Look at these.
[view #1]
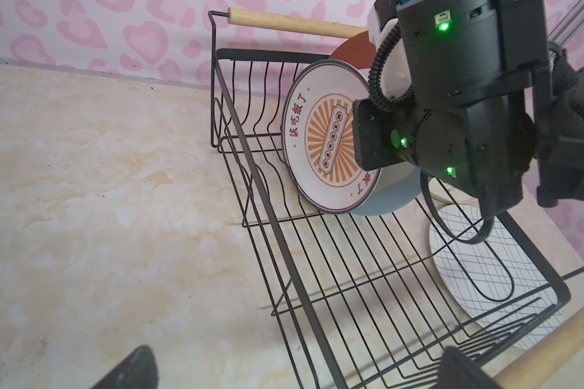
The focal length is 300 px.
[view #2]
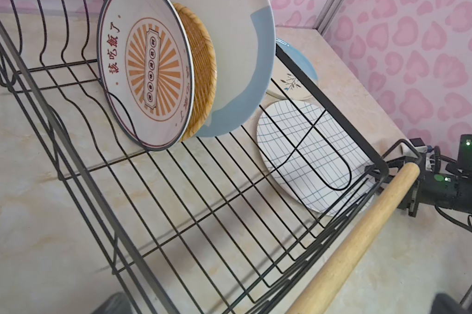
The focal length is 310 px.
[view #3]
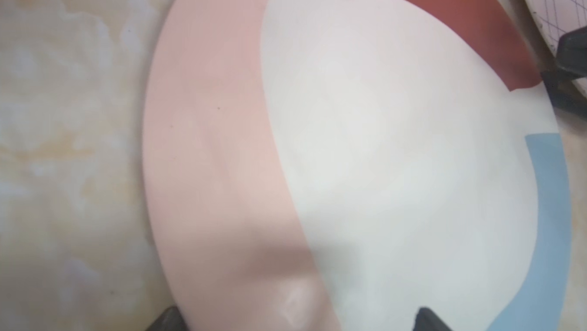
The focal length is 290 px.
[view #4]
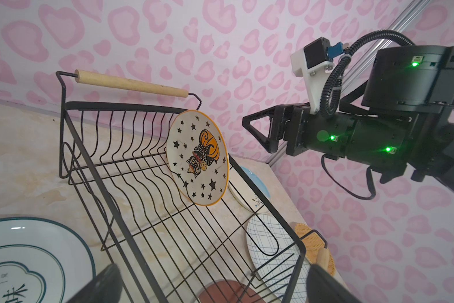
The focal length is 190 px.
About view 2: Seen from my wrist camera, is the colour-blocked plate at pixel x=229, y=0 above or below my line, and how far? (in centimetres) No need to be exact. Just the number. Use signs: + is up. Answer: +5
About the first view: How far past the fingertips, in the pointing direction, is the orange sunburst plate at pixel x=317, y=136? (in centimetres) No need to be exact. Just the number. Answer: 38
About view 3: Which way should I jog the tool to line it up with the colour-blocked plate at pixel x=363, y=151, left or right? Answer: right
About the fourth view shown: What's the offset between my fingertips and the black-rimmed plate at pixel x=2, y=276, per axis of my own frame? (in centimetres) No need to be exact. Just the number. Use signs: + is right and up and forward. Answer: (-28, -15, +11)
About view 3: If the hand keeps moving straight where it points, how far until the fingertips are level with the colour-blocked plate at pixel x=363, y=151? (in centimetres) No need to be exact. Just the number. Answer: 6
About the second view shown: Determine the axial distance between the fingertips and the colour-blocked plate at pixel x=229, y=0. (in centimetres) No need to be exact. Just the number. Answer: 36
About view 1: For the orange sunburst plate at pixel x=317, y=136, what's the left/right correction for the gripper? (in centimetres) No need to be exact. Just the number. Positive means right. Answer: +4
